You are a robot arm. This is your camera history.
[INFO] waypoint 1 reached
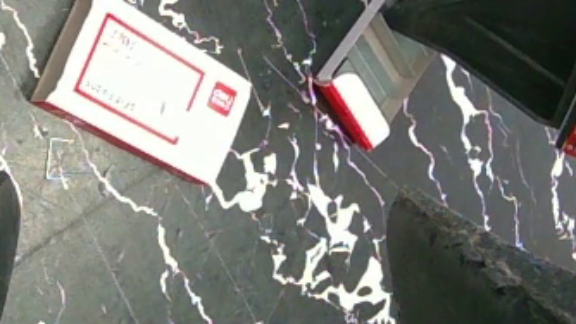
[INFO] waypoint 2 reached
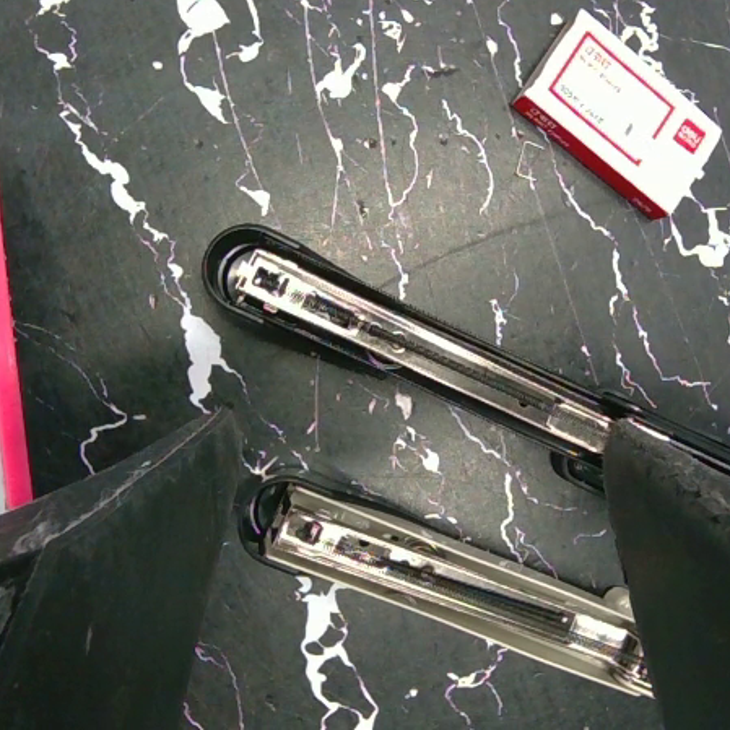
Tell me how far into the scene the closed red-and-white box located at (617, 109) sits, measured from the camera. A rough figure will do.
about 244 mm

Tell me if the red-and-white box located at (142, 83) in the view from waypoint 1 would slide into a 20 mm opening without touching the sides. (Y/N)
N

